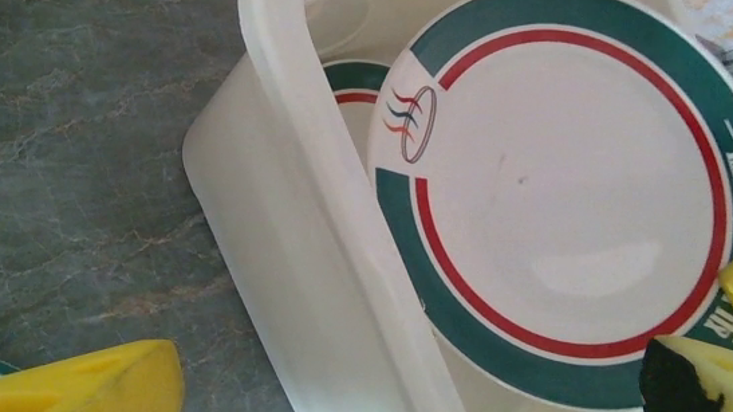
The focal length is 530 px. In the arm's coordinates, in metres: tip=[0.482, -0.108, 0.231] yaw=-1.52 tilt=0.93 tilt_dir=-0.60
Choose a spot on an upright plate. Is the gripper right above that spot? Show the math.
Upright plate: pixel (568, 195)
Where the gripper would land: (140, 323)
Error right in the picture ~ 0.127 m
Error up in the picture ~ 0.052 m
Picture right, in the arm's axes = (cos(yaw), sin(yaw)) = (cos(-1.52), sin(-1.52)) = (0.051, -0.999)
Picture up, in the arm's axes = (-sin(yaw), cos(yaw)) = (0.999, 0.051)
Move = error right * picture right + error up * picture up = 0.127 * (0.051, -0.999) + 0.052 * (0.999, 0.051) = (0.058, -0.124) m
Goal = tip + move = (0.482, -0.108) + (0.058, -0.124) = (0.540, -0.232) m
Distance to move = sqrt(0.058**2 + (-0.124)**2) = 0.137 m
Lined up (within 0.02 m)? 0.137 >= 0.02, so no
